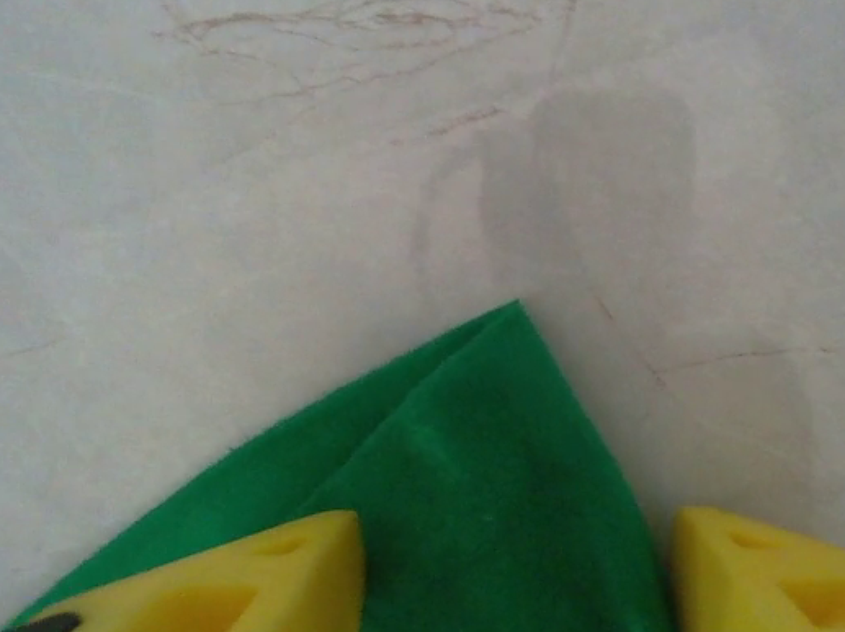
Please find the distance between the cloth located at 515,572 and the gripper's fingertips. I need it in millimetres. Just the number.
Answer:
4
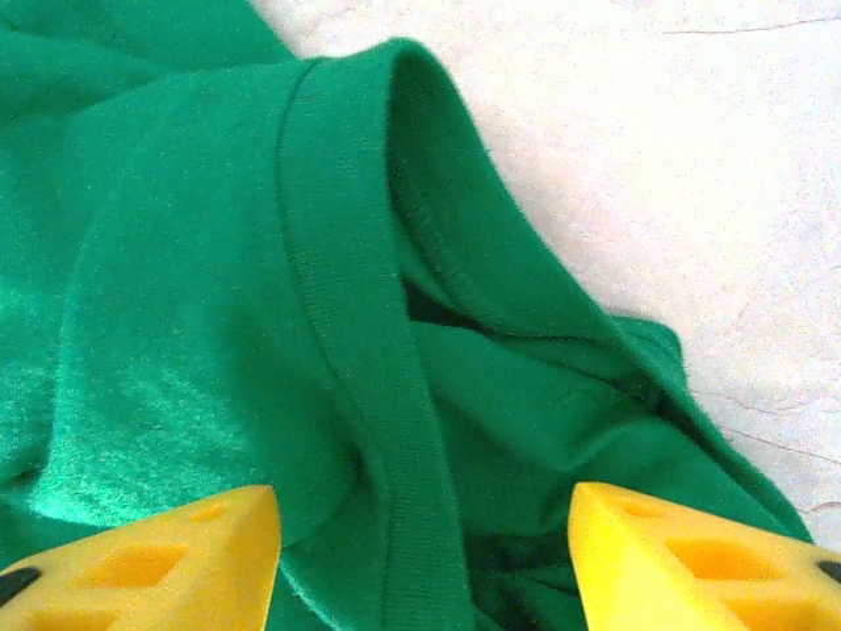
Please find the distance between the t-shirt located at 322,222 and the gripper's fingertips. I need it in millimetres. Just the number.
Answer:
54
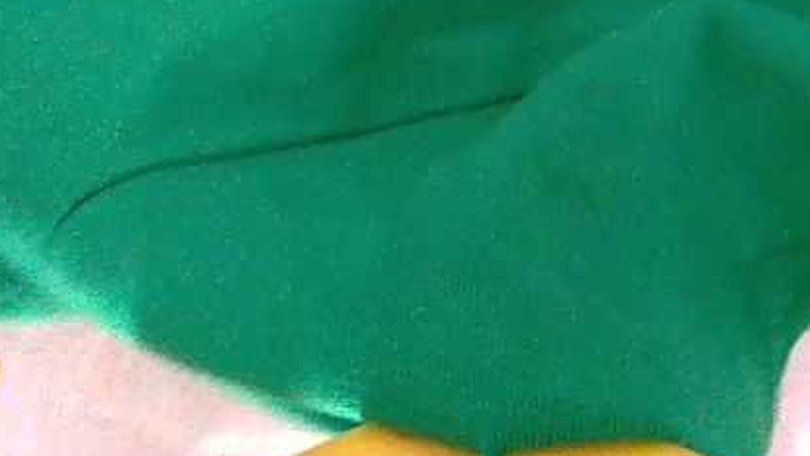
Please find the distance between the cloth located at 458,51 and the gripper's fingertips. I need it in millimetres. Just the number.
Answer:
77
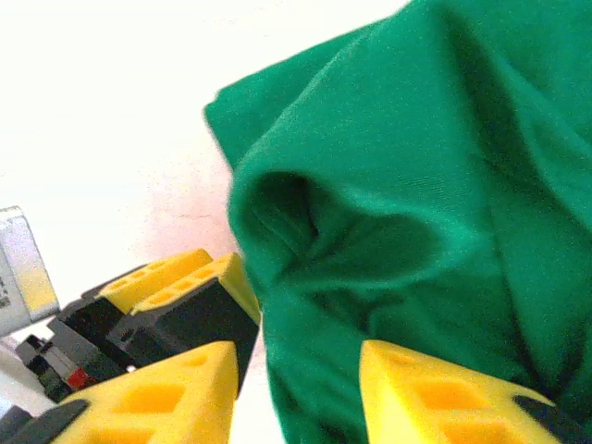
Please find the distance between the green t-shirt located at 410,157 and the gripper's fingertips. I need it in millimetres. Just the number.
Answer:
70
